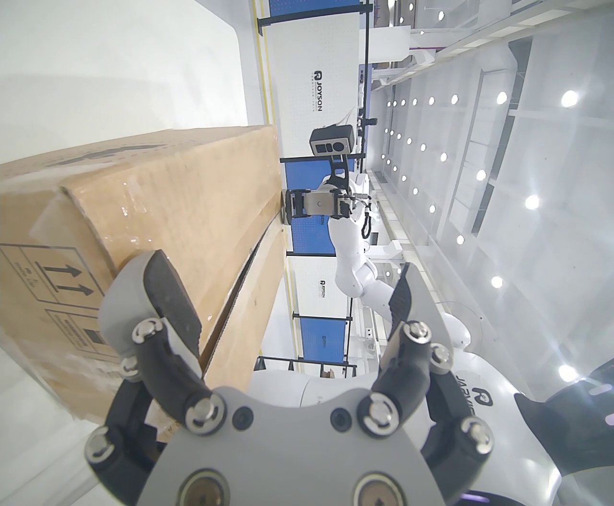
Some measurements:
Q: how far apart the cardboard near [169, 190] and the surface at [491, 282]
A: 5.78 m
Q: Looking at this photo, what's the depth of the surface at [350, 44]?
A: 2.19 m
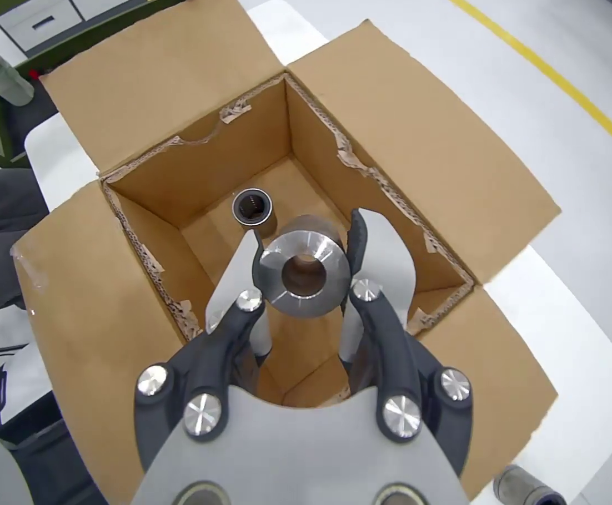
Q: how far apart the bore near [305, 274] and the surface at [466, 90]
A: 1.57 m
Q: Looking at this photo, what's the depth of the box floor near [294, 186]?
A: 0.42 m
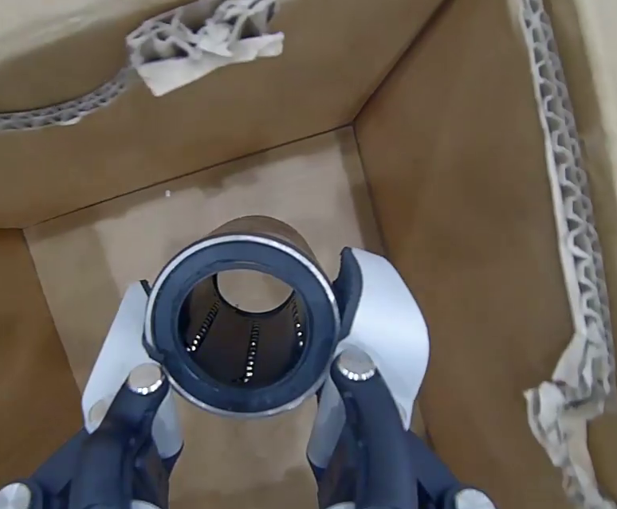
Q: how far apart the bare box floor near [81, 260] and the surface at [364, 503]
A: 0.23 m
Q: Looking at this photo, what's the depth of the metal cylinder near [238, 388]?
A: 0.09 m
